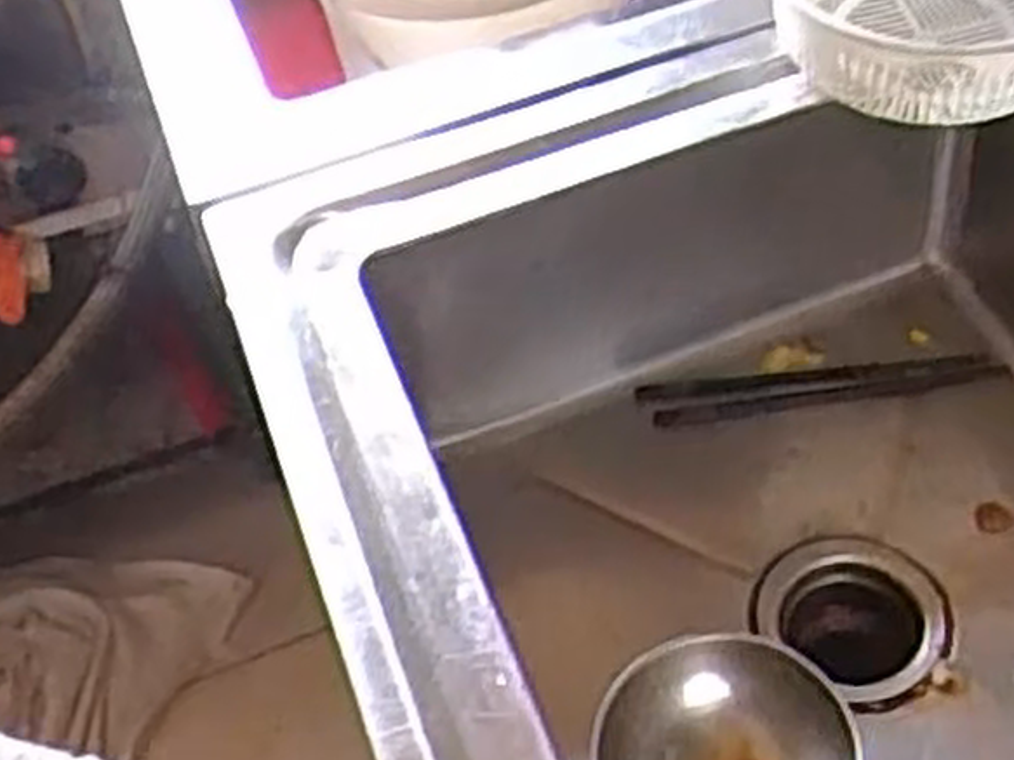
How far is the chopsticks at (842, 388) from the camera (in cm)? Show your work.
Endpoints: (638, 405), (1004, 365)
Actual size: about 25.3 cm
Size in the image = sqrt((1004 - 638)^2 + (405 - 365)^2) = 368 px
Focal length: about 1380 px
Depth = focal length * actual size / size in the image = 1380 * 25.3 / 368 = 94.9 cm
